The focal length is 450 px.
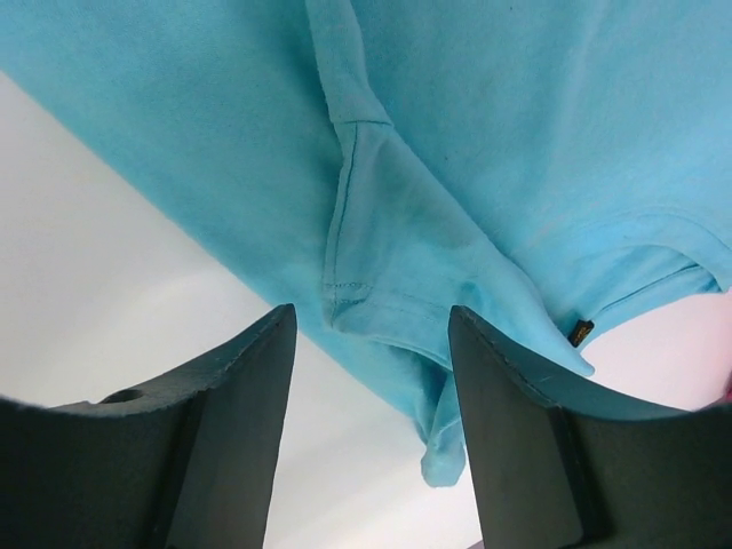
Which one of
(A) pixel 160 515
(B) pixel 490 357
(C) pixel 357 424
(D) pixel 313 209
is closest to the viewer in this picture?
(A) pixel 160 515

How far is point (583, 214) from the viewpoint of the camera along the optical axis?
0.206 metres

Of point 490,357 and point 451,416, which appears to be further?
point 451,416

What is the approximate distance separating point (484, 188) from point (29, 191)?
15.8 cm

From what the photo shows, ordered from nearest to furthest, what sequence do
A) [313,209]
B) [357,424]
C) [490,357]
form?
[490,357] → [313,209] → [357,424]

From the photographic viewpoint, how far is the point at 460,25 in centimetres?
15.0

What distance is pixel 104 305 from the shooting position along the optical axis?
0.171 m

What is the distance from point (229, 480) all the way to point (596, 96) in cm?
18.4

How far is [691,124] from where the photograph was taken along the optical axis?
20.0 centimetres

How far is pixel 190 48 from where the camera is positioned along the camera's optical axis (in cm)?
12.8

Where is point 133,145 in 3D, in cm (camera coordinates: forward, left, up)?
(14.0, 6.9, 4.1)

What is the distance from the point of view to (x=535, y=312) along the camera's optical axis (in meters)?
0.207

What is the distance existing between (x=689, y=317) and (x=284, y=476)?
0.261 m

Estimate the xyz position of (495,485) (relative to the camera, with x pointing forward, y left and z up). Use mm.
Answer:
(106, -30, -47)

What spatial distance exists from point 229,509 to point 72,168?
113 millimetres

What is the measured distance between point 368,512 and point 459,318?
20.9cm

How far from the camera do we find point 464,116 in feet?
0.548

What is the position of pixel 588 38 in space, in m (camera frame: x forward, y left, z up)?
(0.165, -0.081, 0.087)

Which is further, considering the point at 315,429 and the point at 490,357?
the point at 315,429

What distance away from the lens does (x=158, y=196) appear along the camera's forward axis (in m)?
0.152

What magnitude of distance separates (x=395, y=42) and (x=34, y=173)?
0.386 ft

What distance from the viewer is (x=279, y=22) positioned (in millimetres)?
130

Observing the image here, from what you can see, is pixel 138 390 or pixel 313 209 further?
pixel 313 209
